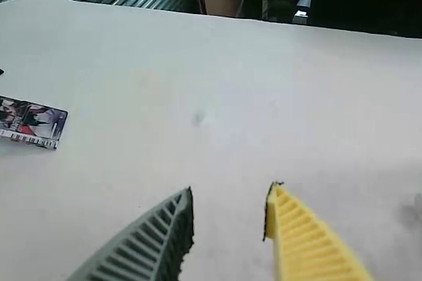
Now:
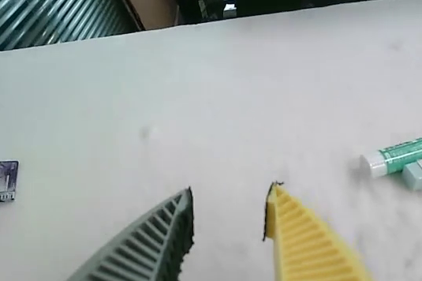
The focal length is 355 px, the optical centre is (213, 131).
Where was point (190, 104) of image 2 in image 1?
[248, 101]
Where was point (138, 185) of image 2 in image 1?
[180, 167]
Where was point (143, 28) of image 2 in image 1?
[206, 12]
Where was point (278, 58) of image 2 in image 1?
[348, 77]
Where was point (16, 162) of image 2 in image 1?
[65, 113]
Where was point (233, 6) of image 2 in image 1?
[305, 14]
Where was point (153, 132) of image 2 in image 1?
[205, 118]
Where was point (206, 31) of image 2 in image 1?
[278, 31]
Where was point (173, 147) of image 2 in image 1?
[223, 140]
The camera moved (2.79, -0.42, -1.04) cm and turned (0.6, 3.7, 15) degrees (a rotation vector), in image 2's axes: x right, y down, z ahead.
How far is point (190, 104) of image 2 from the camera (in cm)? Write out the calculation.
Match in image 1: (248, 101)
Lens distortion: small
With the camera's turn undone = (248, 101) rotated by (-0.6, -3.7, -15) degrees = (217, 100)
Shift in x = 217 − 190 = 27 px
Pixels from centre = 217 − 213 = 4 px
Depth = (focal length × move right − pixels from centre × move ahead) ÷ shift = (355 × 2.79 − 4 × (-1.04)) ÷ 27 = (990.45 − (-4.16)) ÷ 27 = 994.61 ÷ 27 = 36.8 cm
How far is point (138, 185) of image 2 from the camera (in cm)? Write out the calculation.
Match in image 1: (180, 167)
Lens distortion: small
With the camera's turn undone = (180, 167) rotated by (-0.6, -3.7, -15) degrees = (168, 181)
Shift in x = 168 − 138 = 30 px
Pixels from centre = 168 − 213 = -45 px
Depth = (focal length × move right − pixels from centre × move ahead) ÷ shift = (355 × 2.79 − (-45) × (-1.04)) ÷ 30 = (990.45 − 46.8) ÷ 30 = 943.65 ÷ 30 = 31.5 cm
